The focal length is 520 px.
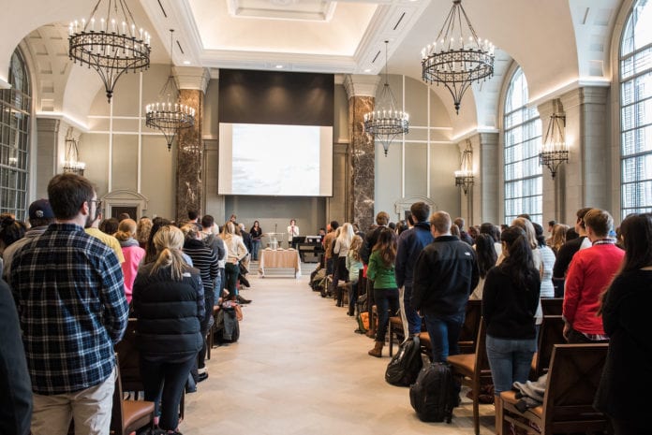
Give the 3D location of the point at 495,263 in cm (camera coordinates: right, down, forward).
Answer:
(156, 42, 479)

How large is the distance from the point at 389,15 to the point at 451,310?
10.3 meters

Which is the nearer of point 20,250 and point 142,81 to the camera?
point 20,250

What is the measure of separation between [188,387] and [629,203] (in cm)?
954

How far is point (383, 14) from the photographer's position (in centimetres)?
1297

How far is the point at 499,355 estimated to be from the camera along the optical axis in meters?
3.49

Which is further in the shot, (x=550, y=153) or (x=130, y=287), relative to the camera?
(x=550, y=153)

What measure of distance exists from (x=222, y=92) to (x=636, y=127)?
41.3ft

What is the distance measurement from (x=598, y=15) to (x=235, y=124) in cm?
1154

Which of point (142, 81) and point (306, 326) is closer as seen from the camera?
point (306, 326)

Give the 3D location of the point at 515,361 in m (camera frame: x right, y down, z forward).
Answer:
(1.29, 0.98, 3.53)

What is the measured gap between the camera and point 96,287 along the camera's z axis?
224 cm

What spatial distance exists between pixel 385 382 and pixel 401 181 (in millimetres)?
14359

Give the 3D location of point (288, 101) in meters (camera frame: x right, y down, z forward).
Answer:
(-1.31, -4.11, 18.34)

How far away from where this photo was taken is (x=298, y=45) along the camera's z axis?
55.2ft

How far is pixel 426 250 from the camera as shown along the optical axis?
444cm

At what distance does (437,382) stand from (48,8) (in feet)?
37.3

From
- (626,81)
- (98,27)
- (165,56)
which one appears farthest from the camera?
(165,56)

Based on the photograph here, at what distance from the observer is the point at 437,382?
420 centimetres

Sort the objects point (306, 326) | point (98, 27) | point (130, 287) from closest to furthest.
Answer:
1. point (130, 287)
2. point (306, 326)
3. point (98, 27)

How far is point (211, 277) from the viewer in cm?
496

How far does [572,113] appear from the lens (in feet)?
37.3

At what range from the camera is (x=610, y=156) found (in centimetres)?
1098
